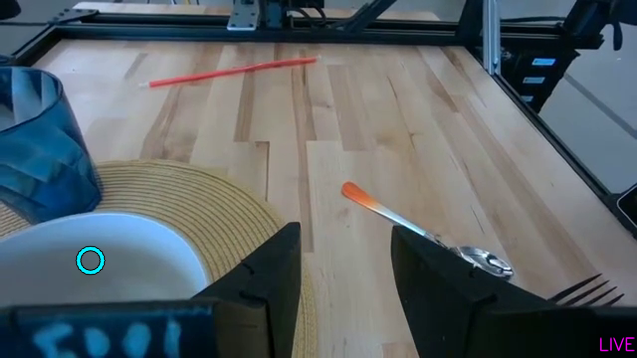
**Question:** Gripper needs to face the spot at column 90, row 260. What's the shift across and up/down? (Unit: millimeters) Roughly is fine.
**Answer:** Left by 177mm, then down by 76mm

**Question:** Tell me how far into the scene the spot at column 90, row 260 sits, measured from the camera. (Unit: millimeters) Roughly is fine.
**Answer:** 230mm

